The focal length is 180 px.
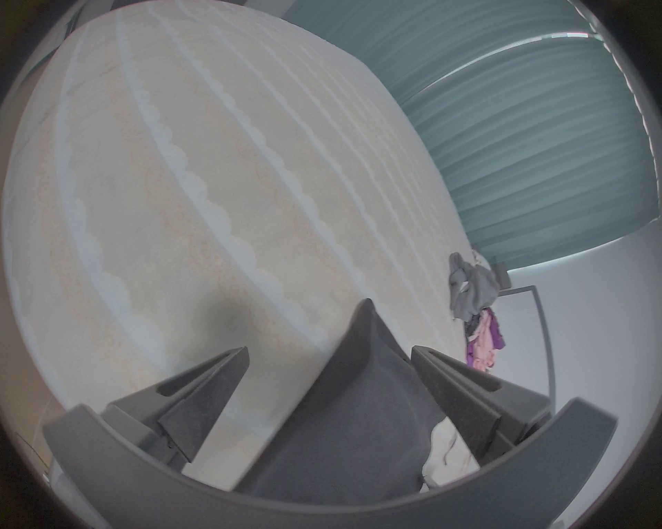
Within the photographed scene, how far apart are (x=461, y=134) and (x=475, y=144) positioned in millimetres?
135

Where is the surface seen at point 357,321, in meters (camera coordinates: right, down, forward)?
(0.027, 0.055, 0.168)

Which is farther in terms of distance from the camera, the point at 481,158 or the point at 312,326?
the point at 481,158

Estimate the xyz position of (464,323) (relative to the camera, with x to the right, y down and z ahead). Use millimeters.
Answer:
(441, 192, 487)

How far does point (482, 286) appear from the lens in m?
0.386

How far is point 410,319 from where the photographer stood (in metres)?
0.239

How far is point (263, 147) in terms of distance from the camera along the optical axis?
139mm

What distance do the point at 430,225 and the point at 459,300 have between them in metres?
0.204

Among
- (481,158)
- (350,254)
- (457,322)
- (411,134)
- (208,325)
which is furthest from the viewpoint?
(481,158)

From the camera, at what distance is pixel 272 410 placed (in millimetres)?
99

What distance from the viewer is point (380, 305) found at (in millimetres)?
199

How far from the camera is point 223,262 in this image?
10.3cm

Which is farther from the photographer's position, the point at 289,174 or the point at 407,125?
the point at 407,125

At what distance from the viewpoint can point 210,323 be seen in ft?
0.297

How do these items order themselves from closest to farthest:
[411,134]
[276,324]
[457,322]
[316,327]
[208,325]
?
[208,325] < [276,324] < [316,327] < [457,322] < [411,134]

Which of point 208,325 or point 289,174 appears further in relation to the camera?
point 289,174

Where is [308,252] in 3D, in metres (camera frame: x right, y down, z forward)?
(-0.018, -0.011, 0.149)

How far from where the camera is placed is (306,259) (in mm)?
147

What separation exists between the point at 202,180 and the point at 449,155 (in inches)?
63.49

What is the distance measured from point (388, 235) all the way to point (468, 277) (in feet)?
1.259

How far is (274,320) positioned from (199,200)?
97mm

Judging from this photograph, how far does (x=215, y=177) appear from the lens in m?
0.107

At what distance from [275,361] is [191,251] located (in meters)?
0.089
